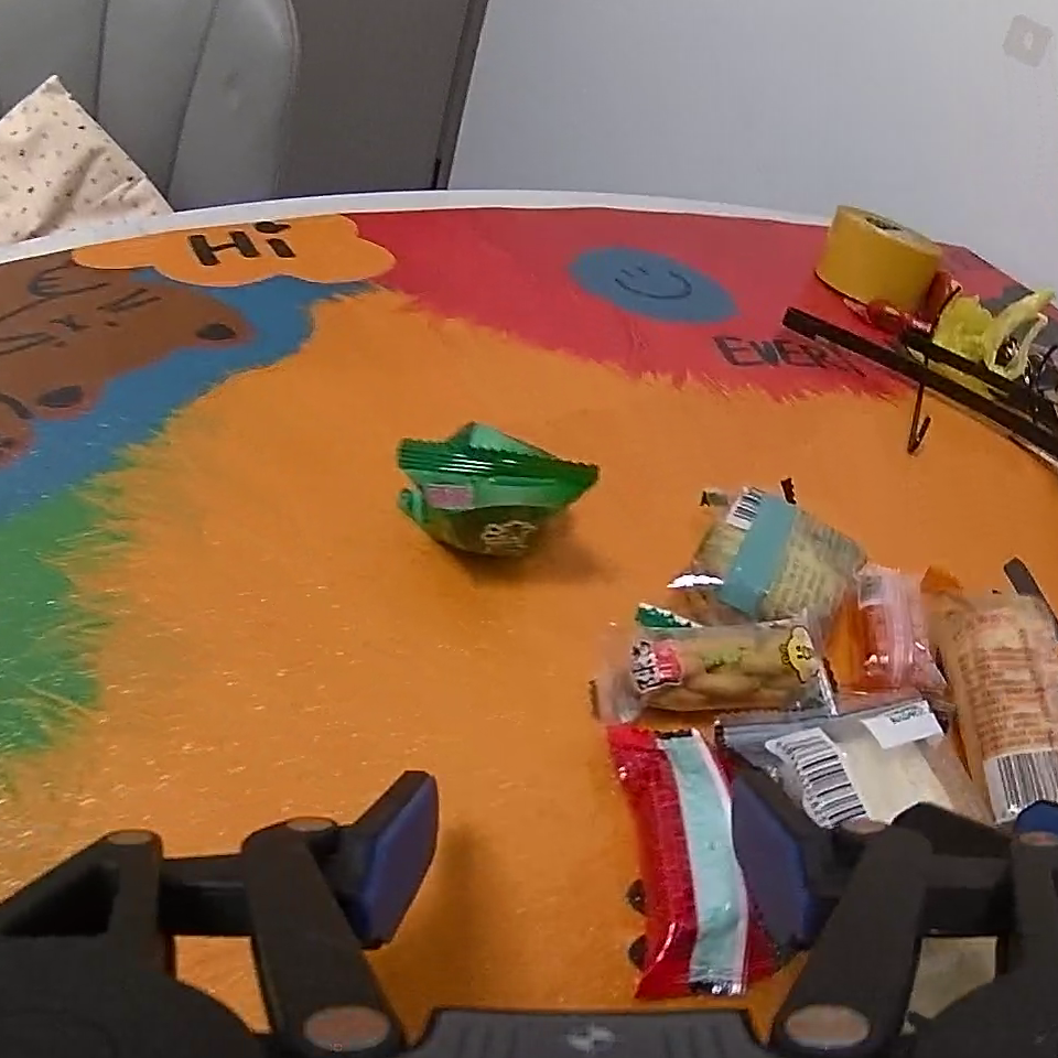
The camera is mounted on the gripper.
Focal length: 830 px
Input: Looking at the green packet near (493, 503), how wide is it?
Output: The green packet near (493, 503) is roughly 0.047 meters across.
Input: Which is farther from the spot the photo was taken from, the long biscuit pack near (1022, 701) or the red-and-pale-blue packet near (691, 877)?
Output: For the long biscuit pack near (1022, 701) versus the red-and-pale-blue packet near (691, 877), the deeper object is the long biscuit pack.
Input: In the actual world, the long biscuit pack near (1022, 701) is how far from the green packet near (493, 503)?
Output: Between the long biscuit pack near (1022, 701) and the green packet near (493, 503), the distance is 0.163 meters.
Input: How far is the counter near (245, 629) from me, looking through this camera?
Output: The camera sees the counter at a depth of 0.210 meters.
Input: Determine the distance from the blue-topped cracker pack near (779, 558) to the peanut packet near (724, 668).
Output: The distance from the blue-topped cracker pack near (779, 558) to the peanut packet near (724, 668) is 0.050 meters.
